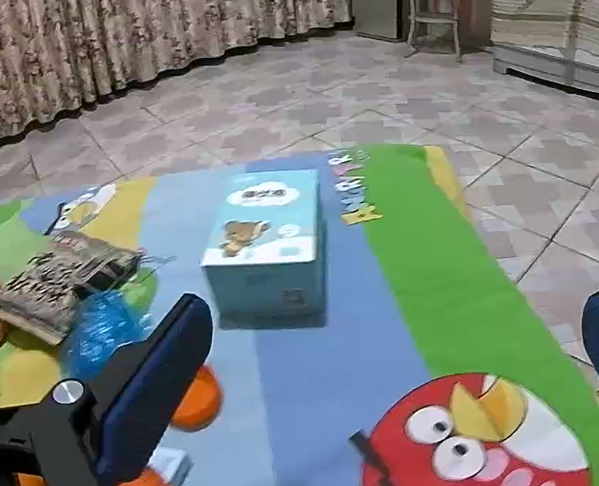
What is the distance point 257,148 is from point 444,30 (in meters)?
1.464

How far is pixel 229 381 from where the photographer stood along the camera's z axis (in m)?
0.261

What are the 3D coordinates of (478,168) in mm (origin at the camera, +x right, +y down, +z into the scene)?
(540, -220, 1289)

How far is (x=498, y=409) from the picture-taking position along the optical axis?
0.714 feet

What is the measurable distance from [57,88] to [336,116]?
4.697 feet

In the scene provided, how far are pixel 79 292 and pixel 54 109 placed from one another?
2149 millimetres

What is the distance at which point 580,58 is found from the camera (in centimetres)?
154.4

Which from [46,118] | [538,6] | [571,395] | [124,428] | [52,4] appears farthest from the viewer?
[46,118]

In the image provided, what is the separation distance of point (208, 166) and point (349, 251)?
124.6 cm

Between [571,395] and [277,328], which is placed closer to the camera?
[571,395]

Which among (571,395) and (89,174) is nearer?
(571,395)

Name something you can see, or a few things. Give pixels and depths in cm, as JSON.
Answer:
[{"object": "table", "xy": [469, 292], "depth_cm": 29.0}]

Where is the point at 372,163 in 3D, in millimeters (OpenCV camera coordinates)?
(70, -77, 430)

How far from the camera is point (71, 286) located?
0.971 ft

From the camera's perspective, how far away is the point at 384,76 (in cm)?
203.1

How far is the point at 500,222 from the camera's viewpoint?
42.60 inches

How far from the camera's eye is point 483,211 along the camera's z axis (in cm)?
112.8

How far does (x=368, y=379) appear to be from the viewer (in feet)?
0.818
